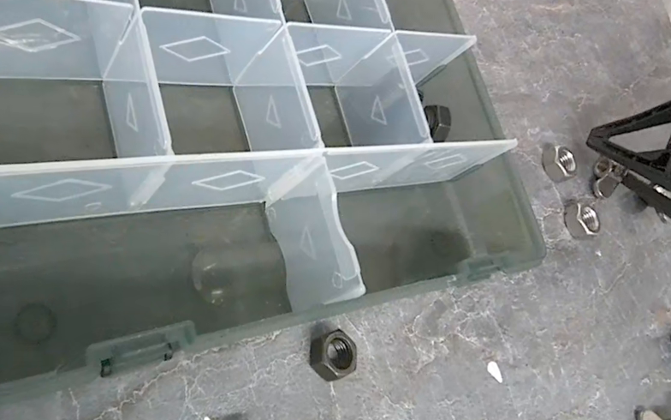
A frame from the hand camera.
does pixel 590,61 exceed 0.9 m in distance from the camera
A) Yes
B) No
B
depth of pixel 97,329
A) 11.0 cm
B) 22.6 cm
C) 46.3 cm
B
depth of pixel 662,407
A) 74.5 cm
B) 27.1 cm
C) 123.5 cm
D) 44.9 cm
D
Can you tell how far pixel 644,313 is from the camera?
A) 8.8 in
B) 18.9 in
B
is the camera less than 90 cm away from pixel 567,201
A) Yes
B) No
A
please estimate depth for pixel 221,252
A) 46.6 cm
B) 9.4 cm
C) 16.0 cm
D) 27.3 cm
D
